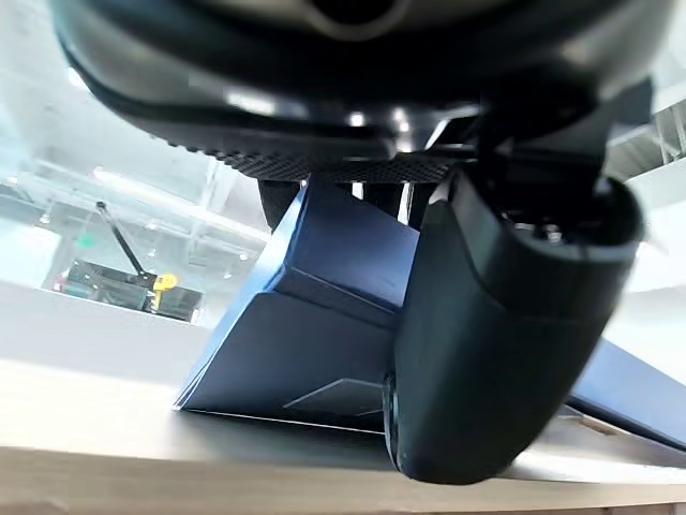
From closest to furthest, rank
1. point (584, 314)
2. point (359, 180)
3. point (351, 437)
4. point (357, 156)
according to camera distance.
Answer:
point (584, 314) < point (357, 156) < point (359, 180) < point (351, 437)

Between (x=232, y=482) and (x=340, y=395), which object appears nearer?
(x=232, y=482)

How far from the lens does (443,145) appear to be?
62 millimetres

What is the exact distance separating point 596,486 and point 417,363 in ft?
0.412

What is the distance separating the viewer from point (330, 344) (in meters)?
0.087

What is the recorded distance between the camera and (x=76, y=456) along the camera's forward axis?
6.3cm

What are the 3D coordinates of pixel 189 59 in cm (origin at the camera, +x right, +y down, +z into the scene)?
(-2.4, -3.1, 4.6)

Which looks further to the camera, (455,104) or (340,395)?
(340,395)

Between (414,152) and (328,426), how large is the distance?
104 millimetres

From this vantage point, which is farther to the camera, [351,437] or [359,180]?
[351,437]

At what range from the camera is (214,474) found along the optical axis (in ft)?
0.246

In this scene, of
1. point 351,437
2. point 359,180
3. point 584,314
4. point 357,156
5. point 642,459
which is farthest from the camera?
point 642,459

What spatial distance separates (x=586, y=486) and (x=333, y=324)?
126 millimetres

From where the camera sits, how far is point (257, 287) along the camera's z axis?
82 mm

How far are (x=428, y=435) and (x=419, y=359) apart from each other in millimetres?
16

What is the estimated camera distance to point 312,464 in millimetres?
84

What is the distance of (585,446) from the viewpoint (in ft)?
0.475

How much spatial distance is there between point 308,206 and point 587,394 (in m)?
0.122

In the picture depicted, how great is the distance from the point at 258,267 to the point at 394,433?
5.9 centimetres

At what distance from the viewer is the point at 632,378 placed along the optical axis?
158 millimetres

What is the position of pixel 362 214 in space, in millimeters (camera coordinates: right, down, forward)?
(2, -17, 90)

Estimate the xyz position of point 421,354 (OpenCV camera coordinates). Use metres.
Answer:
(0.013, 0.016, 0.063)

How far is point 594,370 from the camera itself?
124 millimetres
